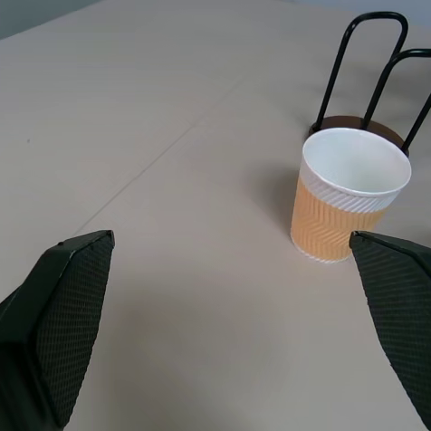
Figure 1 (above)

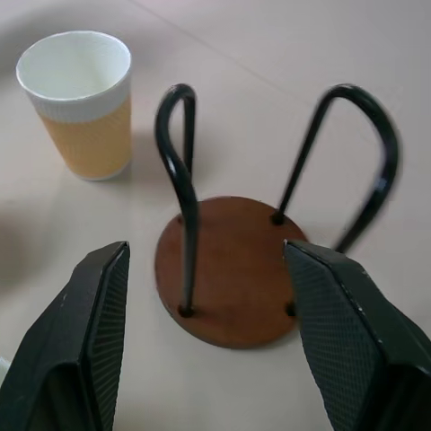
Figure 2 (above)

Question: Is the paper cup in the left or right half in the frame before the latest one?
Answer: right

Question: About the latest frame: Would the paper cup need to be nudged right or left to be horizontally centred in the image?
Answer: right

